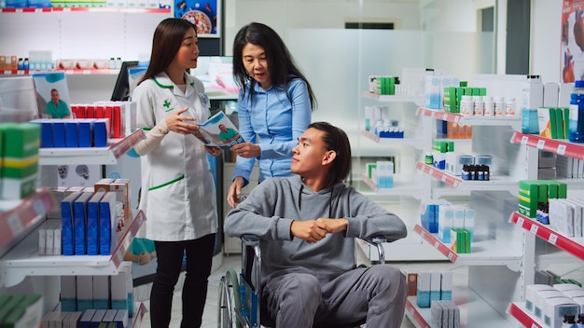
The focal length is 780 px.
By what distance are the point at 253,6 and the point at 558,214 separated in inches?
240

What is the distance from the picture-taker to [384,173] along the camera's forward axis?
6430 millimetres

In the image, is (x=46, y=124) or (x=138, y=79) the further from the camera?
(x=138, y=79)

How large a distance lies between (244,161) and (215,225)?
1.14 ft

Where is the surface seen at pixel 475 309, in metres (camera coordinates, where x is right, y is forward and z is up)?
(1.11, 4.70, -0.88)

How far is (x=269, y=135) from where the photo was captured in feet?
12.6

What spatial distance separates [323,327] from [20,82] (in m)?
1.44

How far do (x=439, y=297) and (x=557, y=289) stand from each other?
1268 millimetres

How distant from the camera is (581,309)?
3.17m

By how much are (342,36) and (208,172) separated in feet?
17.1

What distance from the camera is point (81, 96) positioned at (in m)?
7.61

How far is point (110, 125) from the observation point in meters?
2.89

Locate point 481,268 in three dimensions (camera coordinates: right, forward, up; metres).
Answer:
(1.20, 4.94, -0.67)

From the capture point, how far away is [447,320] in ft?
14.0

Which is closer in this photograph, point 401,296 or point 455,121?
point 401,296

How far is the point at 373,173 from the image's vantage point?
6.65 metres

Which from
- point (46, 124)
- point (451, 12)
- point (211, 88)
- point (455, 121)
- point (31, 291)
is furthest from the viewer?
point (451, 12)

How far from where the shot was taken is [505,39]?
8766 mm

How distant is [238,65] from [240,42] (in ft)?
0.46

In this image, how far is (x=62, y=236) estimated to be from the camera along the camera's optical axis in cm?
261

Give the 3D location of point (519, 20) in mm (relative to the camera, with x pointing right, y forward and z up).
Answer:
(2517, 8633, 1597)

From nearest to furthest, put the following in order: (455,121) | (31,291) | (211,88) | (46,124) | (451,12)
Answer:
(46,124) < (31,291) < (455,121) < (211,88) < (451,12)
